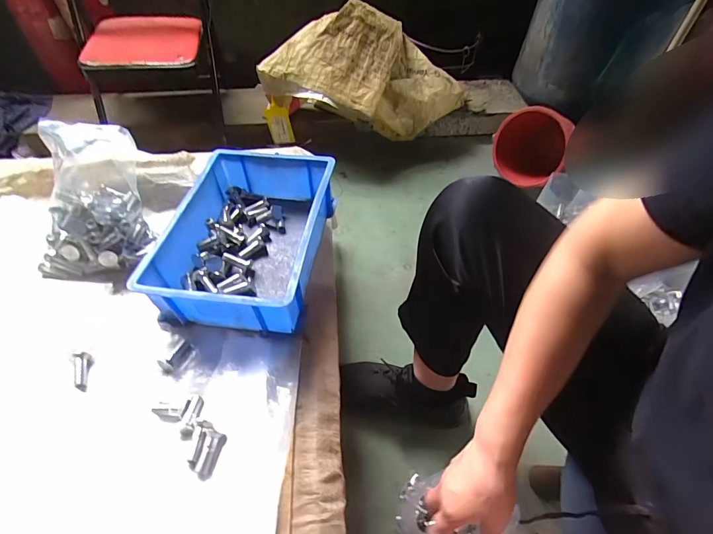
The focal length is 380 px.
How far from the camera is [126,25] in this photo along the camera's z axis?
930mm

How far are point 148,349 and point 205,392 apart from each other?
91 millimetres

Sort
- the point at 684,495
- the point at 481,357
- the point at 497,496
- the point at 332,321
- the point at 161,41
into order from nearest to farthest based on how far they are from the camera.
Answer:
the point at 684,495 < the point at 497,496 < the point at 332,321 < the point at 481,357 < the point at 161,41

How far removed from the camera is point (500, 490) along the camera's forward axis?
1.143 ft

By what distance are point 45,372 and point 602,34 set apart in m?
1.471

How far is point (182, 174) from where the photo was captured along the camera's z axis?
1.828ft

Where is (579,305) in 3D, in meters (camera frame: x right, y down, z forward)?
(0.189, 0.032, 0.325)

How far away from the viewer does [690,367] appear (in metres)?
0.230

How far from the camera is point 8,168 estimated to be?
59.6 centimetres

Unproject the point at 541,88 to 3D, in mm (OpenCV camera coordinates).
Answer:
(609, -589, 1262)

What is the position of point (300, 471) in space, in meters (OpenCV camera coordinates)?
(-0.051, 0.186, 0.347)

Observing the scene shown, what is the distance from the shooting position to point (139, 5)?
1.145m

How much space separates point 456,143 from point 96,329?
1087 mm

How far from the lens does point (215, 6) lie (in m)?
1.223

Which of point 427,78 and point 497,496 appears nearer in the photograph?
point 497,496

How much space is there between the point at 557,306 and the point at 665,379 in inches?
3.56

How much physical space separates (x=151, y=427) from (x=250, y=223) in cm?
27.5

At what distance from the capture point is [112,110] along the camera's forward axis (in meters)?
1.048

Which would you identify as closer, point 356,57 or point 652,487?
point 652,487

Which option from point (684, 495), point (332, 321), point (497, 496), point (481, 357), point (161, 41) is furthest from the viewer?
point (161, 41)

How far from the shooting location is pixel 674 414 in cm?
24.5

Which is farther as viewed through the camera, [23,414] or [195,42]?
[195,42]

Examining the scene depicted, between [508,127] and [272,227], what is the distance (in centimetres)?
83.1
